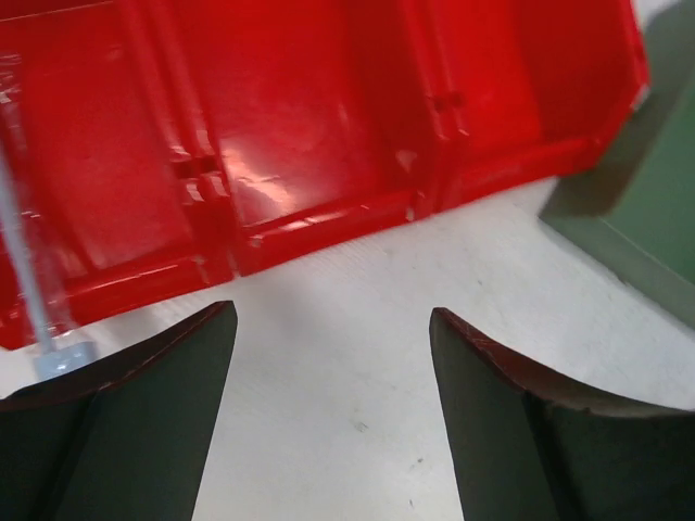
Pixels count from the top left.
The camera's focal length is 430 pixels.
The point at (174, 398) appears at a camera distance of 0.10 m.
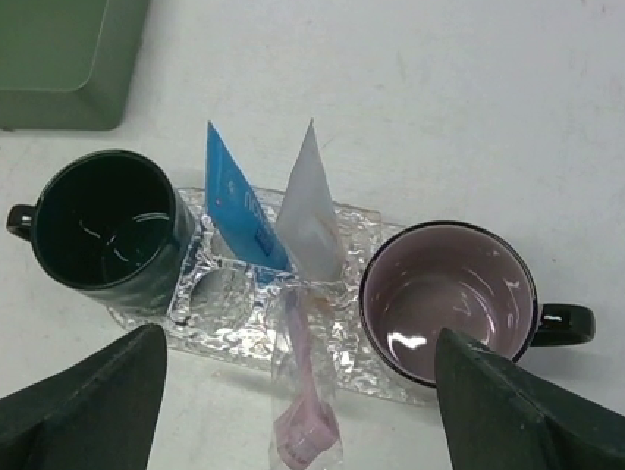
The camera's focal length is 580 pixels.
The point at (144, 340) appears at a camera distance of 0.13 m.
